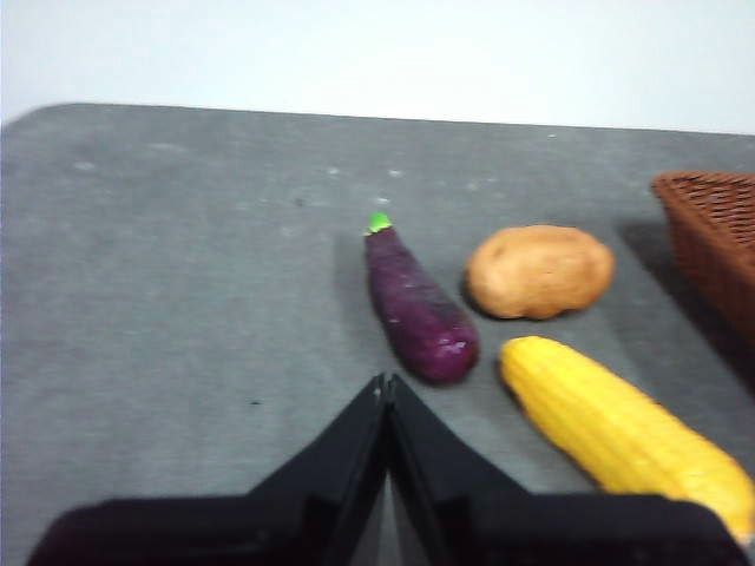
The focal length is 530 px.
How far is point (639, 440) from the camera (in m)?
0.225
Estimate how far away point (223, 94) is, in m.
0.701
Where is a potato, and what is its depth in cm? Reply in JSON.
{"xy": [533, 271], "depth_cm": 33.1}
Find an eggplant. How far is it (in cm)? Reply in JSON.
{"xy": [431, 335], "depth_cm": 28.0}
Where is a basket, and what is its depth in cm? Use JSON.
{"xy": [703, 195], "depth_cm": 43.3}
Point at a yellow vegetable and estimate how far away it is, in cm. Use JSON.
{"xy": [619, 435], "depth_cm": 23.0}
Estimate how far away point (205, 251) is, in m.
0.403
